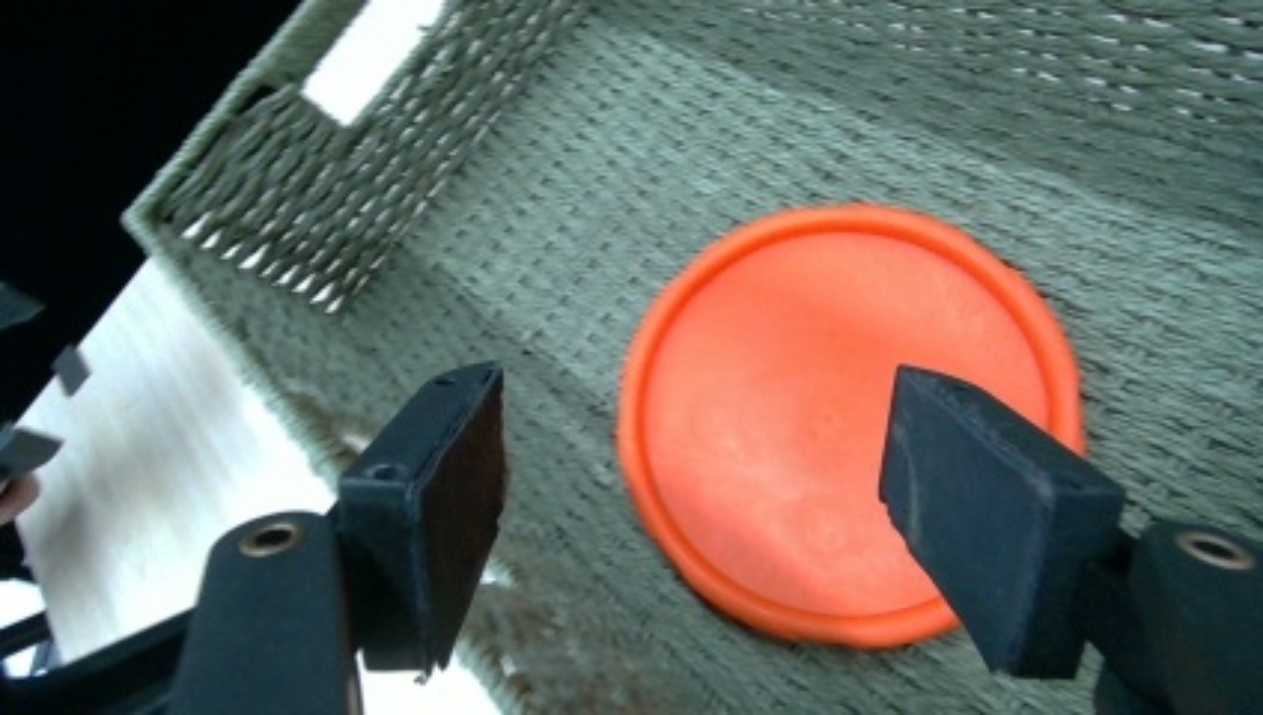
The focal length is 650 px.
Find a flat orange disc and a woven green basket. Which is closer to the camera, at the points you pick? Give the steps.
Flat orange disc: pixel (847, 418), depth ~ 22.4 cm
Woven green basket: pixel (716, 135), depth ~ 30.5 cm
Depths: 22.4 < 30.5
Closer: flat orange disc
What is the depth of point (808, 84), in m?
0.294
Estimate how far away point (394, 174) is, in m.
0.337
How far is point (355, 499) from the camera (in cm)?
6.7
